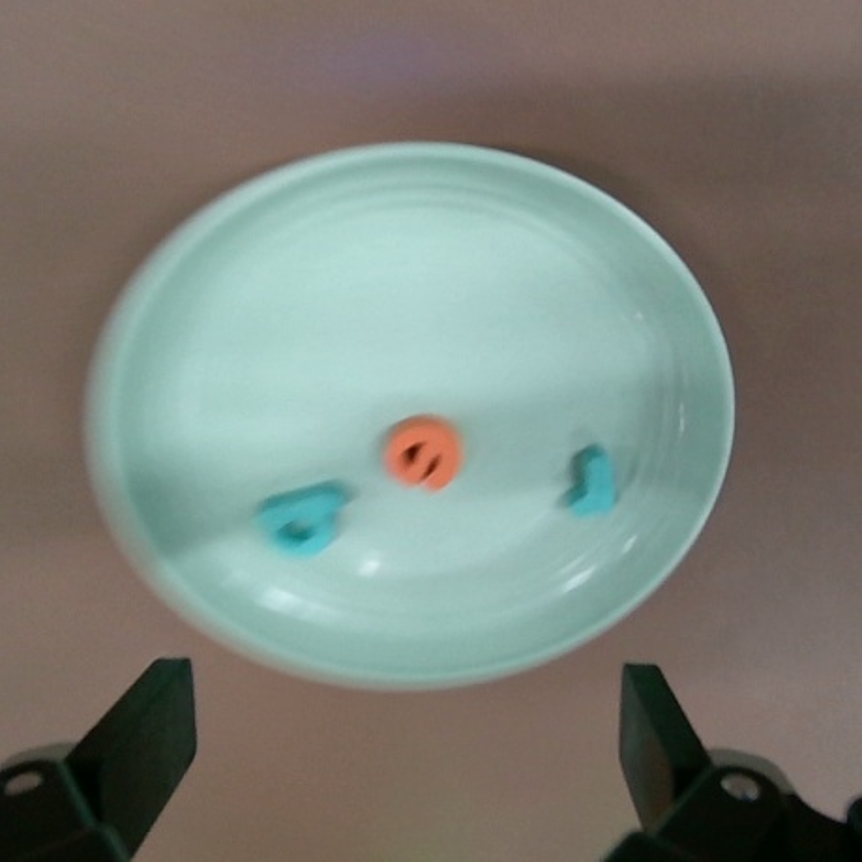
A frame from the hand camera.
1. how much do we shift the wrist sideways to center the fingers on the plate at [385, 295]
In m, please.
0.012 meters to the left.
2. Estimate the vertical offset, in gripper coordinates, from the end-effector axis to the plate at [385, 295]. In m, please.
0.089 meters up.
